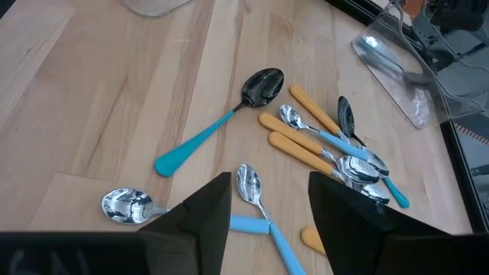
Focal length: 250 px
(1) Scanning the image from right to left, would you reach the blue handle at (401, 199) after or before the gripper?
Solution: before
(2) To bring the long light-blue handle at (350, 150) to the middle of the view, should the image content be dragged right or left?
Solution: left
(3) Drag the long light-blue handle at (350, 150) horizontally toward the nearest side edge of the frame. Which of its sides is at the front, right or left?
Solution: right
